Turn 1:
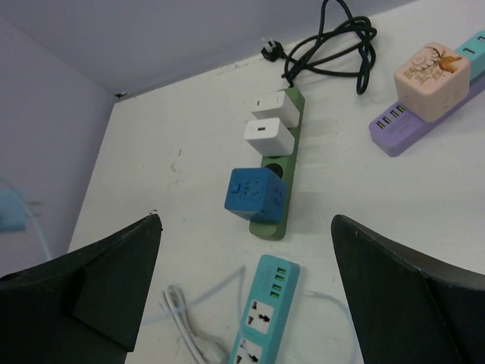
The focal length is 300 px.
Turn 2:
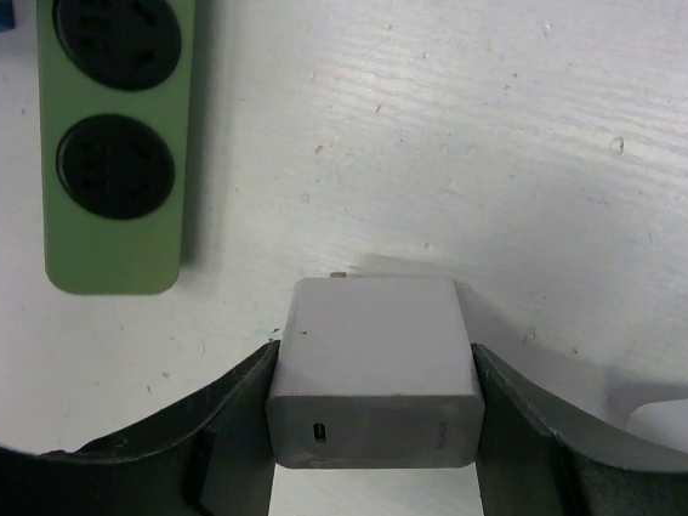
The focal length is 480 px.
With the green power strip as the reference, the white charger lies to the right in the picture.
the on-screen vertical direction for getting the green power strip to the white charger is down
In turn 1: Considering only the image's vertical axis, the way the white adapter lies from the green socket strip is up.
